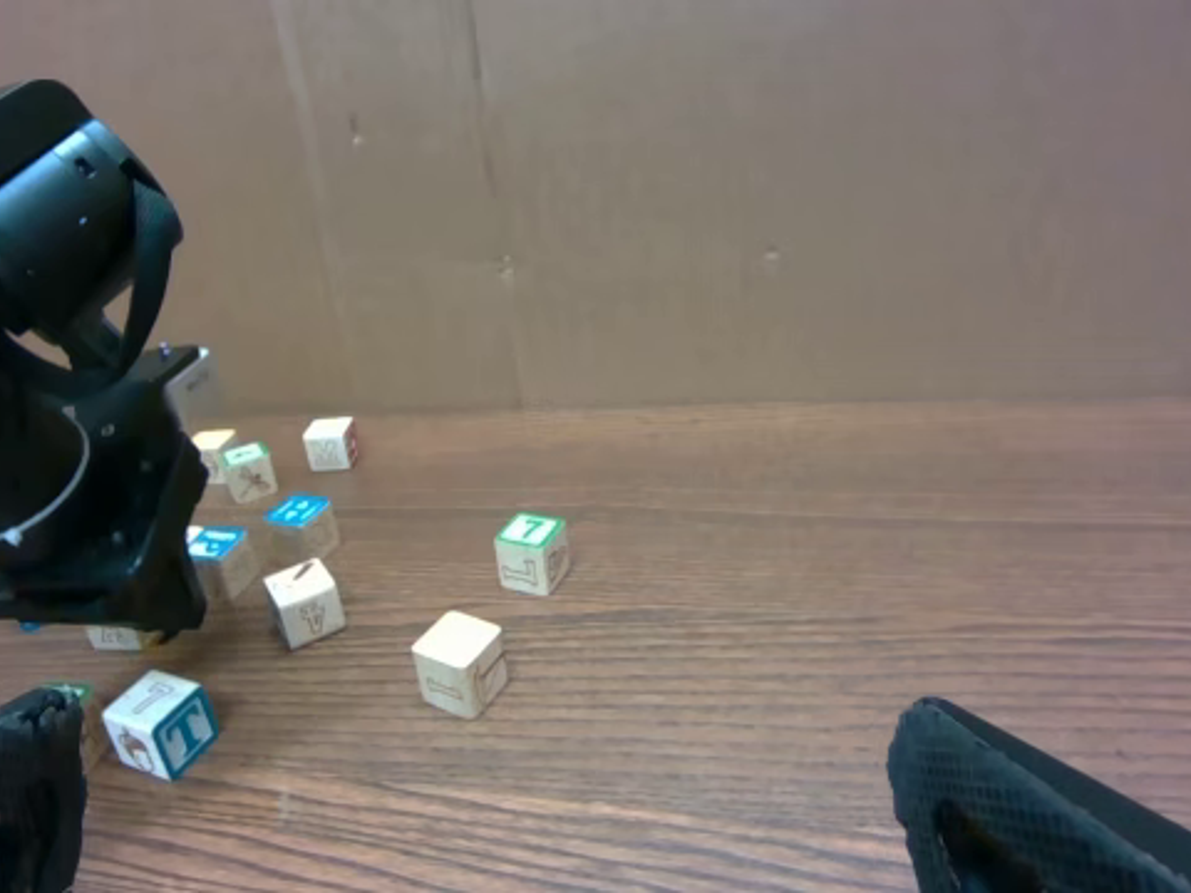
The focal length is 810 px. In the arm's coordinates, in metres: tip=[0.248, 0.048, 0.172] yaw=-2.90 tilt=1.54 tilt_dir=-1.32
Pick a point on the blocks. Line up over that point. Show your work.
Blocks: pixel (460, 666)
Going straight down, the gripper lands: below the image
Offset right in the image: about -0.041 m
Offset up in the image: about 0.192 m
Image right, in the arm's axes = (cos(yaw), sin(yaw)) = (cos(-2.90), sin(-2.90)) = (-0.971, -0.239)
Image up, in the arm's axes = (-sin(yaw), cos(yaw)) = (0.239, -0.971)
Move = offset right * image right + offset up * image up = -0.041 * (-0.971, -0.239) + 0.192 * (0.239, -0.971) = (0.086, -0.177) m
Goal = tip + move = (0.248, 0.048) + (0.086, -0.177) = (0.334, -0.129) m
Length of the move = sqrt(0.086^2 + (-0.177)^2) = 0.197 m
Lined up before moving (within 0.02 m)? 0.197 >= 0.02, so no
